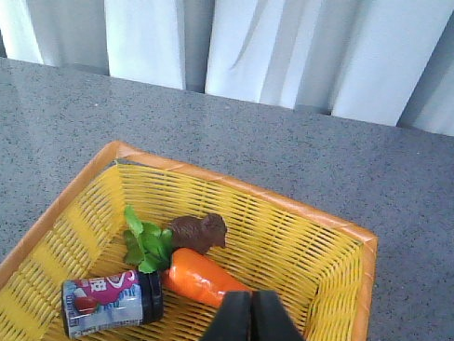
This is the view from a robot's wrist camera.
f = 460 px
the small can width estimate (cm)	4
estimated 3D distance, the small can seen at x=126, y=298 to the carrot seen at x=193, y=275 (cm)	6
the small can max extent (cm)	8
